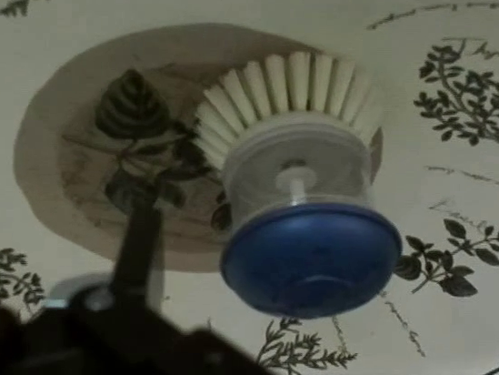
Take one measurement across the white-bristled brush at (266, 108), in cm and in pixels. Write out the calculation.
Real size: about 6.6 cm
Opposite edges: (196, 121), (376, 90)
Size in the image = sqrt((376 - 196)^2 + (121 - 90)^2) = 183 px
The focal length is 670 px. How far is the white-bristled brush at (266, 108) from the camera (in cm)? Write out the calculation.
Distance = focal length * real size / size in the image = 670 * 6.6 / 183 = 24.2 cm
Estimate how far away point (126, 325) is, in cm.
10.8
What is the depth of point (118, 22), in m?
0.216
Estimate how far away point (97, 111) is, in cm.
24.8
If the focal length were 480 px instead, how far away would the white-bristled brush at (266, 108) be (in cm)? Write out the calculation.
Distance = focal length * real size / size in the image = 480 * 6.6 / 183 = 17.3 cm
